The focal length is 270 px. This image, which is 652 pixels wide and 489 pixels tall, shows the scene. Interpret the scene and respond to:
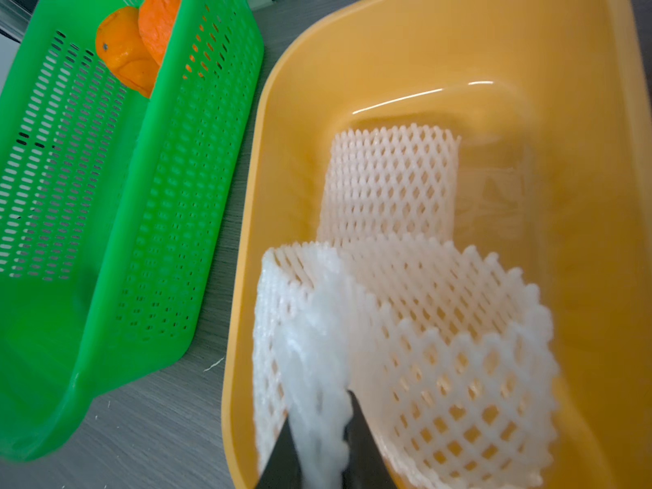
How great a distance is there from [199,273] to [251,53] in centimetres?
18.1

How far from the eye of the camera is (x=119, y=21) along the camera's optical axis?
27.6cm

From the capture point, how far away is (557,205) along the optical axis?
0.138 metres

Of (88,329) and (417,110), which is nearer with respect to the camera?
(88,329)

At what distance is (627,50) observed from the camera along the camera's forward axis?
93 mm

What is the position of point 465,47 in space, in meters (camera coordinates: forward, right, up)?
(0.154, 0.079, 0.103)

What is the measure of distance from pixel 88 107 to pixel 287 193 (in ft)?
1.016

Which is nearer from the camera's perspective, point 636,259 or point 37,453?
point 636,259

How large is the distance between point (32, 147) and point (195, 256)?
23.6cm

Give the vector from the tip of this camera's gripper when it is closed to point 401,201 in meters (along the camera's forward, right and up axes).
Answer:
(0.050, 0.038, 0.072)

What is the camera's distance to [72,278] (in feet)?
1.034

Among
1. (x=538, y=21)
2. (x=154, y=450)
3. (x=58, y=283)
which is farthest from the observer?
(x=58, y=283)

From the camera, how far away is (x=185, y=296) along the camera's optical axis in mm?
209

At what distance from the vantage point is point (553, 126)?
0.143m

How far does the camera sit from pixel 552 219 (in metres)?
0.140

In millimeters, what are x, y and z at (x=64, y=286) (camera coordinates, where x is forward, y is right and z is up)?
(309, -293, -44)

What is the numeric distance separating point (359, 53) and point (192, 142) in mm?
121

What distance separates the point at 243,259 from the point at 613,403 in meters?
0.160

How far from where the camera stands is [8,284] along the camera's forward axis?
0.277m

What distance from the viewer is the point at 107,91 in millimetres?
329

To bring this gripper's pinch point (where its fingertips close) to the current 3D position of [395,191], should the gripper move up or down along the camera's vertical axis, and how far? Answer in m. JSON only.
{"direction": "up", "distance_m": 0.078}

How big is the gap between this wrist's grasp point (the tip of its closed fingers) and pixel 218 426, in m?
0.163

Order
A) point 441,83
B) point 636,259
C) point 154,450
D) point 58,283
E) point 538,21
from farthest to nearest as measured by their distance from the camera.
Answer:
point 58,283 > point 154,450 > point 441,83 > point 538,21 > point 636,259

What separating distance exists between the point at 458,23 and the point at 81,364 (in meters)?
0.251

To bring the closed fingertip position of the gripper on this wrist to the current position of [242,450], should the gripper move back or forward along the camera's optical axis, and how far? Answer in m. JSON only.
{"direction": "forward", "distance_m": 0.033}

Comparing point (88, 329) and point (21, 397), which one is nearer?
point (88, 329)

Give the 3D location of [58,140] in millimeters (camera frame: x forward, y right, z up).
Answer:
(299, -288, 104)
